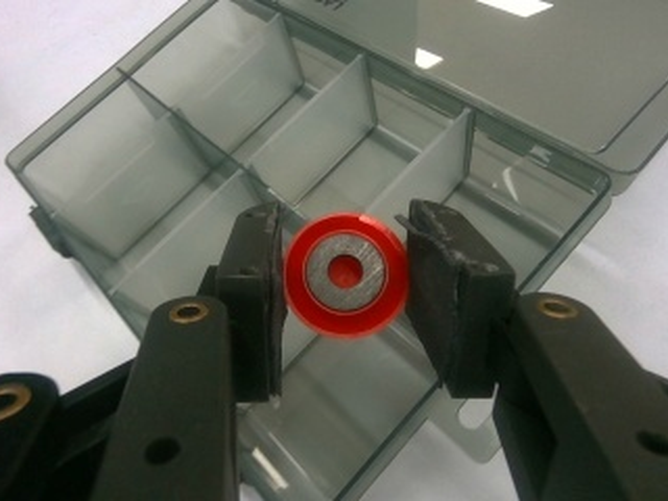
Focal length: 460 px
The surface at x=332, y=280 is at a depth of 9.0 cm.
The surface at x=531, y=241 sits 17.2 cm from the camera.
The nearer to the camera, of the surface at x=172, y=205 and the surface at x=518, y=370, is the surface at x=518, y=370.
